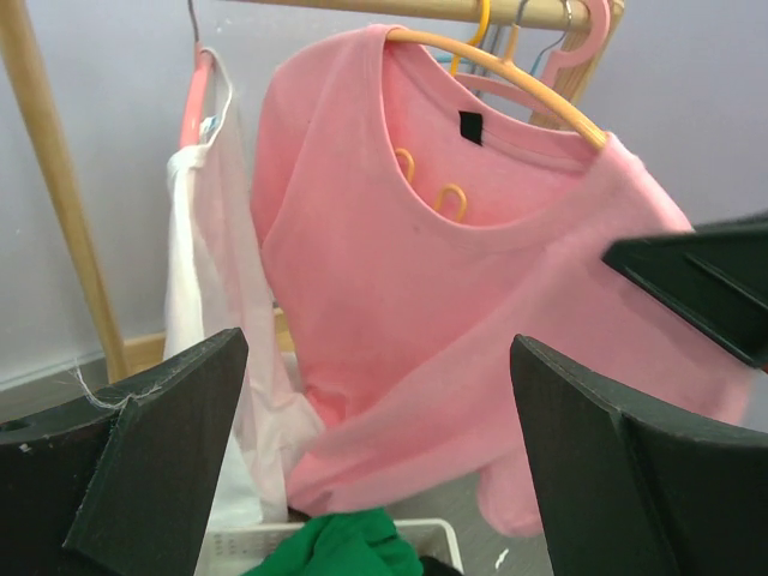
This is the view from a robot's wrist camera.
Question: Give me the fingertip distance to the pink shirt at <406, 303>.
Answer: Looks like 230 mm.

Question: Give me the fingertip distance to the green garment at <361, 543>.
Answer: Looks like 337 mm.

Question: Give me the fingertip distance to the wooden rod at <22, 57>.
Answer: Looks like 299 mm.

Question: Give me the fingertip distance to the wooden rack at <46, 132>.
Answer: Looks like 308 mm.

